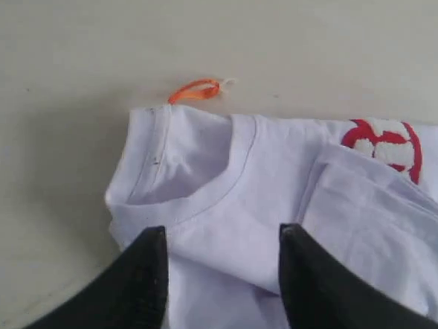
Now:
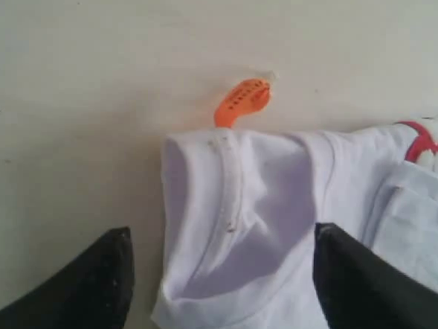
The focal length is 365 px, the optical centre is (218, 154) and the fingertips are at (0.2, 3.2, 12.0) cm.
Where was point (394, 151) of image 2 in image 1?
[325, 136]
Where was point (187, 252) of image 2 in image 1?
[125, 174]
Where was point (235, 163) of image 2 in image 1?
[164, 121]
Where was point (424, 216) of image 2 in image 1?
[360, 192]
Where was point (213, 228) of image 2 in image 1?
[144, 161]
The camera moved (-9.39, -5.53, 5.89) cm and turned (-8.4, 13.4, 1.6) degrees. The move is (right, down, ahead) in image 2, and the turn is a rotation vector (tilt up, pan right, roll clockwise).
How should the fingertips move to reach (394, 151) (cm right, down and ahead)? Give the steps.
Match in image 1: (325, 136)
Lens distortion: small
Corrected for the turn = (325, 136) rotated by (8.4, -13.4, -1.6) degrees = (236, 81)
Disparity in x = 236 - 394 = -158 px
Pixels from centre = 236 - 218 = 18 px
Depth = (focal length * move right - pixels from centre * move ahead) / disparity = (365 * (-9.39) - 18 * 5.89) / (-158) = (-3427.35 - 106.02) / (-158) = -3533.37 / (-158) = 22.4 cm
Right of the camera = (x - centre x) * depth / focal length = (394 - 218) * 22.4 / 365 = 10.8 cm
Down from the camera = (y - centre y) * depth / focal length = (151 - 154) * 22.4 / 365 = -0.2 cm
From the fingertips = (right, down, depth) - fingertips = (10.8, -0.2, 22.4) - (0.2, 3.2, 12.0) = (10.6, -3.4, 10.4) cm
Between the fingers? no
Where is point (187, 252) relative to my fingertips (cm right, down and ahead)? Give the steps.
Match in image 1: (125, 174)
Lens distortion: small
Corrected for the turn = (125, 174) rotated by (8.4, -13.4, -1.6) degrees = (26, 124)
Disparity in x = 26 - 187 = -161 px
Pixels from centre = 26 - 218 = -192 px
Depth = (focal length * move right - pixels from centre * move ahead) / disparity = (365 * (-9.39) - (-192) * 5.89) / (-161) = (-3427.35 - (-1130.88)) / (-161) = -2296.47 / (-161) = 14.3 cm
Right of the camera = (x - centre x) * depth / focal length = (187 - 218) * 14.3 / 365 = -1.2 cm
Down from the camera = (y - centre y) * depth / focal length = (252 - 154) * 14.3 / 365 = 3.8 cm
From the fingertips = (right, down, depth) - fingertips = (-1.2, 3.8, 14.3) - (0.2, 3.2, 12.0) = (-1.4, 0.6, 2.3) cm
Between the fingers? no
